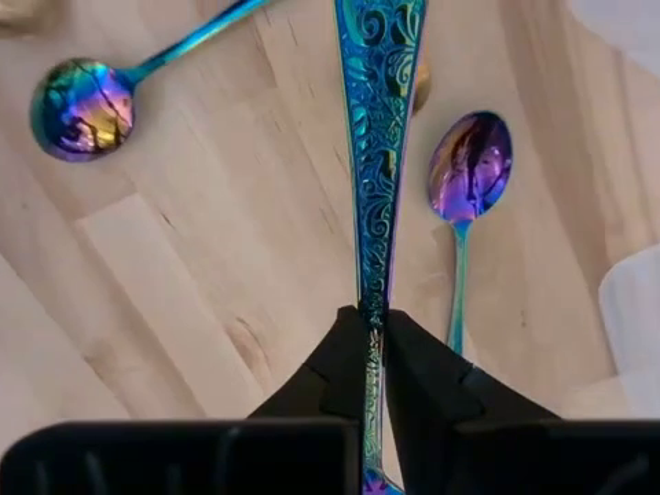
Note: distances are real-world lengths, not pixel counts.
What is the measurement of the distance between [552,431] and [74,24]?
25.1 cm

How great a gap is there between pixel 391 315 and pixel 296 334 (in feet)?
0.595

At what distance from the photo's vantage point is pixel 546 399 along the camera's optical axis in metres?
0.297

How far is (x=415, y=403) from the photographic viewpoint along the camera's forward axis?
8.0cm

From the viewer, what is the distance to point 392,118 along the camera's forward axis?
0.083m

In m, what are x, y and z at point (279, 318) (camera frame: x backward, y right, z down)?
(-0.272, -0.030, 0.043)

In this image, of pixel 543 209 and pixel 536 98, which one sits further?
pixel 543 209

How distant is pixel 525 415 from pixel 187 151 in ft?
0.698

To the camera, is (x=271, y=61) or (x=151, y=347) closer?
(x=271, y=61)

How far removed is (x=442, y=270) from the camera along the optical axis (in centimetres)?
25.9

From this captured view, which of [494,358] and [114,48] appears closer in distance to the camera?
[114,48]

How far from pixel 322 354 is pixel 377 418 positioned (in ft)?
0.109

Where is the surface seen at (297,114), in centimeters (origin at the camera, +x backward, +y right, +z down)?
(-22.5, -1.6, -6.7)

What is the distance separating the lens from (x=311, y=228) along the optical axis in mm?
249

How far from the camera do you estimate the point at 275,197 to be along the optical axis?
24.2cm

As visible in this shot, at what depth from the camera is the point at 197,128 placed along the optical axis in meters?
0.228

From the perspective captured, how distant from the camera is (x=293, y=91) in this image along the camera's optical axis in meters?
0.221
